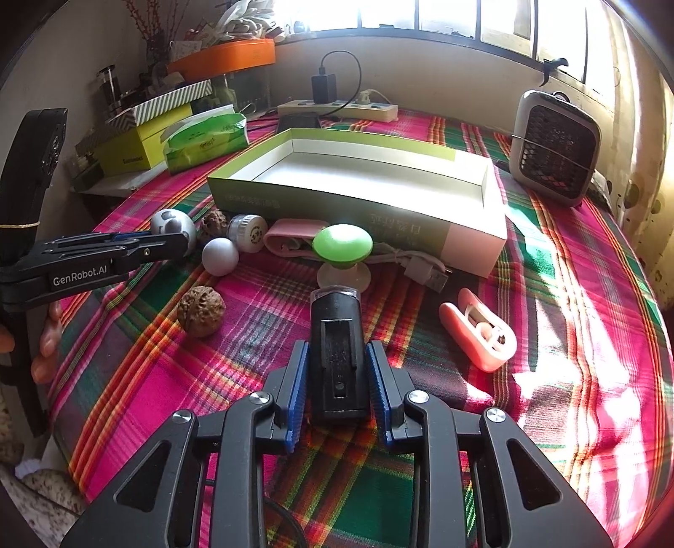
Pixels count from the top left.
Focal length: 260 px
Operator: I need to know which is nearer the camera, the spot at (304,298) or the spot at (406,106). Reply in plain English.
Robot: Looking at the spot at (304,298) and the spot at (406,106), what sits nearer the lens is the spot at (304,298).
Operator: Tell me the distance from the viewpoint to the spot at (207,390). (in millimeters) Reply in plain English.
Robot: From the viewpoint of this photo, the spot at (207,390) is 118 mm away.
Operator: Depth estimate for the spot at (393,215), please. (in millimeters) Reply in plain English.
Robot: Along the camera's viewing axis, the spot at (393,215) is 154 mm out.
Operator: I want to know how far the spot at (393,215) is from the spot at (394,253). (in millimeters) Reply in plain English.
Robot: The real-world distance between the spot at (393,215) and the spot at (394,253) is approximately 25 mm.
